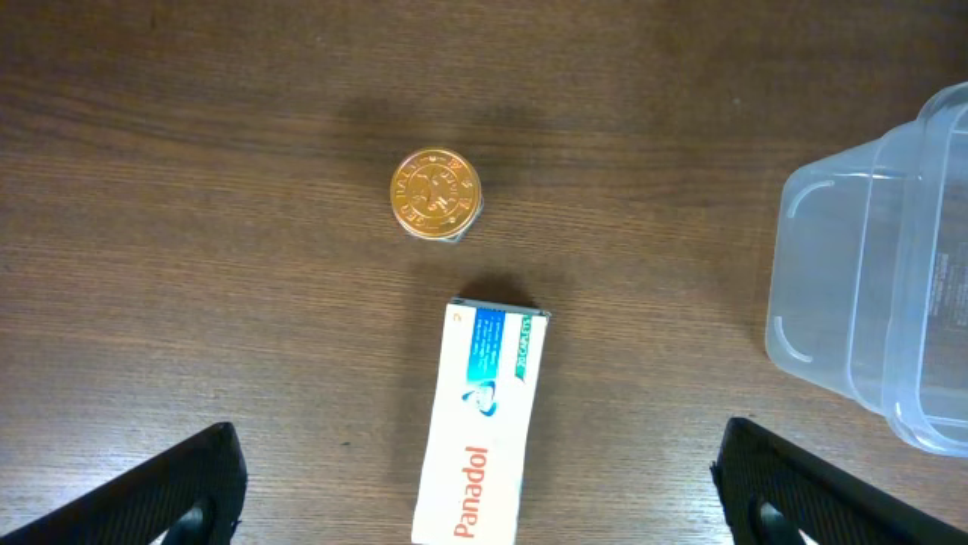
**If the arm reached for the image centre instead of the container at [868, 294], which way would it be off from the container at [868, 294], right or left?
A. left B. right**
A

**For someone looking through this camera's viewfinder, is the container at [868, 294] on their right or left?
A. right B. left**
A

